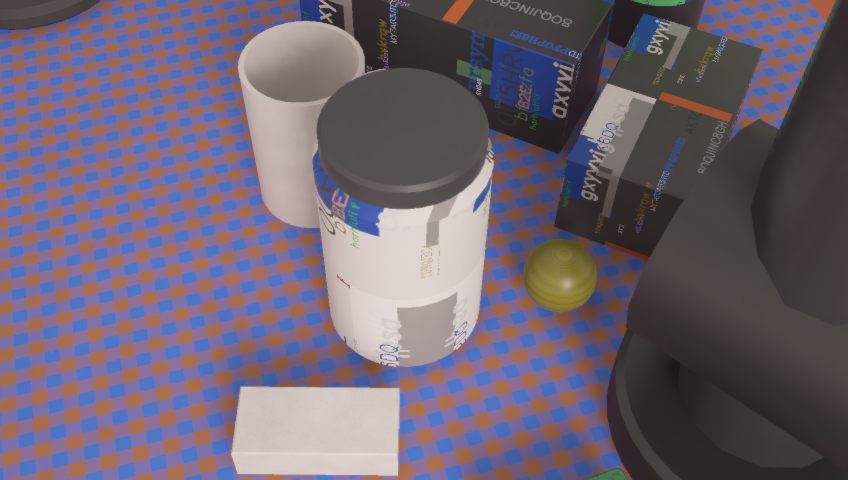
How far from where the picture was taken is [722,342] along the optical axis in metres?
0.38

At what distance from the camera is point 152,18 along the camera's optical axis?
2.252 feet

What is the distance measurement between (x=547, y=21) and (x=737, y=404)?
260mm

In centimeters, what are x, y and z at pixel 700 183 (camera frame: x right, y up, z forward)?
(10.9, 2.2, 38.3)

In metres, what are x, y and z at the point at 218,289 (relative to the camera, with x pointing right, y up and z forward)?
(-0.115, -0.028, 0.545)

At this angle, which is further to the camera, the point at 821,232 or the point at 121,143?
the point at 121,143

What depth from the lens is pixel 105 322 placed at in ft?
1.74

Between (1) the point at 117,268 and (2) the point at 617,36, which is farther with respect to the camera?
(2) the point at 617,36

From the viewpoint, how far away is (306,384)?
20.03 inches

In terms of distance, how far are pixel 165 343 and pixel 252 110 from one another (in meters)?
0.13

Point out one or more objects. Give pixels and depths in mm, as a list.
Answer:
- box [653,133]: 538 mm

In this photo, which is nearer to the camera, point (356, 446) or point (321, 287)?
point (356, 446)

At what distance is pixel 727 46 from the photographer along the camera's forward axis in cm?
58.3

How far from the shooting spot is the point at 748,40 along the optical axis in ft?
2.23

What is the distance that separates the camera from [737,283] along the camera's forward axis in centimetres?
37.3

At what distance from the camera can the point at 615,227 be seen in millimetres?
550

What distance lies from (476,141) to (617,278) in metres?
0.17

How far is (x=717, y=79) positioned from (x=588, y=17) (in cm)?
8.3
